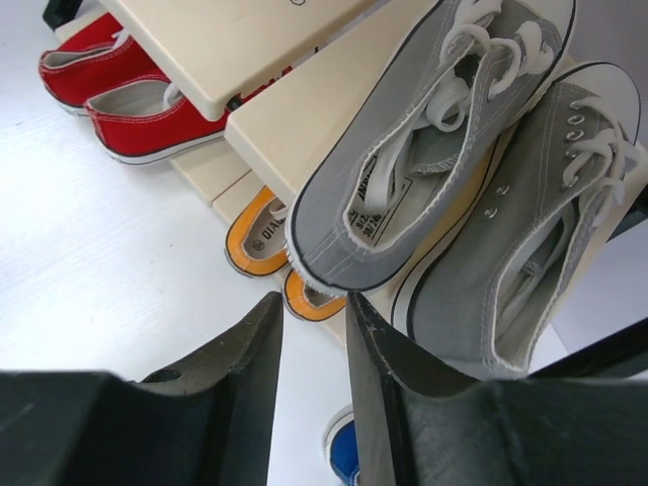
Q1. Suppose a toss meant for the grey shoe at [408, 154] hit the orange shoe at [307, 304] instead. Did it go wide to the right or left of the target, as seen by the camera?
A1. left

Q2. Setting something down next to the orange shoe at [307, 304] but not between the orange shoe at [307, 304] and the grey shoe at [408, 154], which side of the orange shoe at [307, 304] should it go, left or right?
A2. left

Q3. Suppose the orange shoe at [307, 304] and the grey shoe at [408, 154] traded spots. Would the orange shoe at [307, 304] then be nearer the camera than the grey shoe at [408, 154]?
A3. yes

